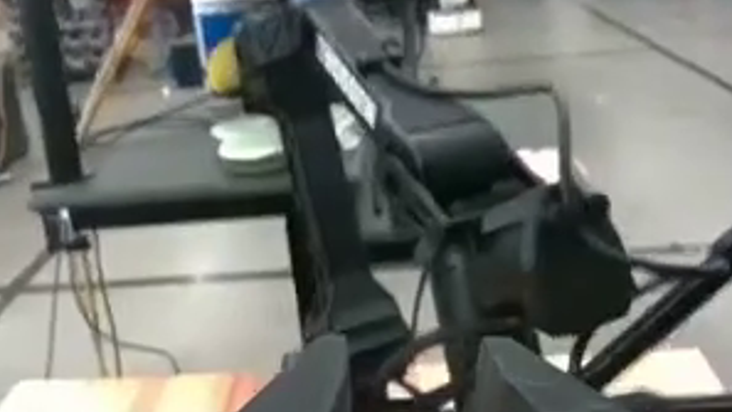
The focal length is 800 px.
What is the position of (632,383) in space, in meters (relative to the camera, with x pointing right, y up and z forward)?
(0.261, -0.175, 0.787)

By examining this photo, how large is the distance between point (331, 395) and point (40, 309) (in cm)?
298.8

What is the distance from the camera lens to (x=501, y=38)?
17.463 ft

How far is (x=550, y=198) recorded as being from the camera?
397mm

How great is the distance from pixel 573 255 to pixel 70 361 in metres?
2.374

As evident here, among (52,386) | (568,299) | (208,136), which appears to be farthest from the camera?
(208,136)

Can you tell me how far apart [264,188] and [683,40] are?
486.1cm

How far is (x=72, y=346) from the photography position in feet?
8.382

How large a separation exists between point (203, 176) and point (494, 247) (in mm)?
723

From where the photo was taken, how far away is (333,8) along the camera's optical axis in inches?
23.01

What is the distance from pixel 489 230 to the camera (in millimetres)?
422

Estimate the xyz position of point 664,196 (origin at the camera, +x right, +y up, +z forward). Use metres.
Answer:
(1.188, 0.037, 3.220)

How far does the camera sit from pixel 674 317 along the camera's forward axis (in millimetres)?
639

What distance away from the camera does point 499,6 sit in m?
5.601

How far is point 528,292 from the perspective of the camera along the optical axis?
0.400 metres

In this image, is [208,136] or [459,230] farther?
[208,136]

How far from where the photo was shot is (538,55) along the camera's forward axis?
16.916 feet

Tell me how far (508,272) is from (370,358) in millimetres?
271

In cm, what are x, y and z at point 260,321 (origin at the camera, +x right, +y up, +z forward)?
(-35.0, -38.2, 260.9)

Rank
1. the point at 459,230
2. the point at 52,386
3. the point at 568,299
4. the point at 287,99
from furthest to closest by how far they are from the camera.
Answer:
the point at 52,386 > the point at 287,99 > the point at 459,230 > the point at 568,299

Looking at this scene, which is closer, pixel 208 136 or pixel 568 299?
pixel 568 299

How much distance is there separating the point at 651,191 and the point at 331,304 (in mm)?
2889
